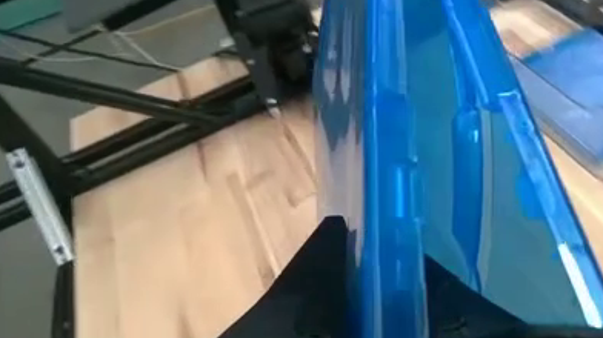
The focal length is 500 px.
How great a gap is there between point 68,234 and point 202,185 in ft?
0.600

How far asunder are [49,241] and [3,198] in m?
0.161

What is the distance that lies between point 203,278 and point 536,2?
59.4 centimetres

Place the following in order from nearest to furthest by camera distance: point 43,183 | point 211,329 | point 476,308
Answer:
point 476,308 < point 211,329 < point 43,183

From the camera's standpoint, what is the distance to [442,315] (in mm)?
64

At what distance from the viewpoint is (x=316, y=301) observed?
0.221ft

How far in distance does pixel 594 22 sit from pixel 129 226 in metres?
0.655

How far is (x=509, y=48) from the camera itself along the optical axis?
2.165 feet

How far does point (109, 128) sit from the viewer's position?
30.15 inches

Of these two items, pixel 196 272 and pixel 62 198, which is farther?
pixel 62 198

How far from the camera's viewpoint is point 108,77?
8.140 ft

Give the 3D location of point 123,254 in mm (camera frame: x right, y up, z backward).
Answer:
(-215, -103, -607)

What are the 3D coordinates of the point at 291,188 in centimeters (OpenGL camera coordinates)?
(-1.2, -2.2, -60.3)

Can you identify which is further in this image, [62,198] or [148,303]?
[62,198]

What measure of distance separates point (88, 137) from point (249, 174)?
299 mm

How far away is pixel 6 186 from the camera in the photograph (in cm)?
72.2

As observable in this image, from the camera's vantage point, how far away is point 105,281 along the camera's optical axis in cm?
58.8

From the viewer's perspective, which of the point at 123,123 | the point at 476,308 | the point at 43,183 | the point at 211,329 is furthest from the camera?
the point at 123,123

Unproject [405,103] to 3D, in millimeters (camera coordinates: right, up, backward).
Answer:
(18, 11, -84)

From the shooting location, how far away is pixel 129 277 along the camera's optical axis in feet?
1.912

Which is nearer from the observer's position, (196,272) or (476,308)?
(476,308)

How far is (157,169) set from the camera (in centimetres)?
68.8

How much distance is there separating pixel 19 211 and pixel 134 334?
292mm
